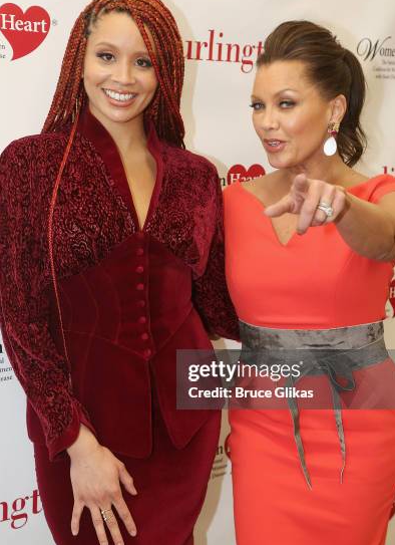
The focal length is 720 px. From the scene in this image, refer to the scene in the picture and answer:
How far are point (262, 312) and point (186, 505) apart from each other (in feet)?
1.48

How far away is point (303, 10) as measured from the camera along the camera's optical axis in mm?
2218

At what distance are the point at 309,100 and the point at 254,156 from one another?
0.77 m

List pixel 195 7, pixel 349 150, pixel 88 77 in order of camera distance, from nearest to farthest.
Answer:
pixel 88 77, pixel 349 150, pixel 195 7

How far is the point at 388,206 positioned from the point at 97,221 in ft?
1.85

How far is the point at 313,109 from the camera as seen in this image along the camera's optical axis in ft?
4.90

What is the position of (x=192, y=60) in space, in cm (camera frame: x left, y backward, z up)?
(1, -213, 62)

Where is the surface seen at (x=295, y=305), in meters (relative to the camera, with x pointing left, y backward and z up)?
(-0.21, -1.52, -0.07)

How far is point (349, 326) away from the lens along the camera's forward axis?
1.52m

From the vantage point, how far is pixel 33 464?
208cm

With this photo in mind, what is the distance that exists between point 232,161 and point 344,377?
0.93 m

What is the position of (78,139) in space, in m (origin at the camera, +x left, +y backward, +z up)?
(0.23, -1.42, 0.26)

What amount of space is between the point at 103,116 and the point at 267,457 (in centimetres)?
80

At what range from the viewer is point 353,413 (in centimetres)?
154

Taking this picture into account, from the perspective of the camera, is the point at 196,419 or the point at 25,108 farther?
the point at 25,108

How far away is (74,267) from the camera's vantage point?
4.56 feet

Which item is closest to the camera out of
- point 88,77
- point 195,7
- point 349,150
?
point 88,77

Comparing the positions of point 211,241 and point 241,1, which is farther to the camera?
point 241,1

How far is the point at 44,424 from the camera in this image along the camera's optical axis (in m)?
1.37

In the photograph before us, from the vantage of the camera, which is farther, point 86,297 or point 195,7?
point 195,7

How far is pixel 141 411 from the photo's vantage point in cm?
145

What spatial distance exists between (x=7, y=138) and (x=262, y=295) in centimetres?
83

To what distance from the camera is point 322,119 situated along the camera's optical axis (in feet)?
4.99
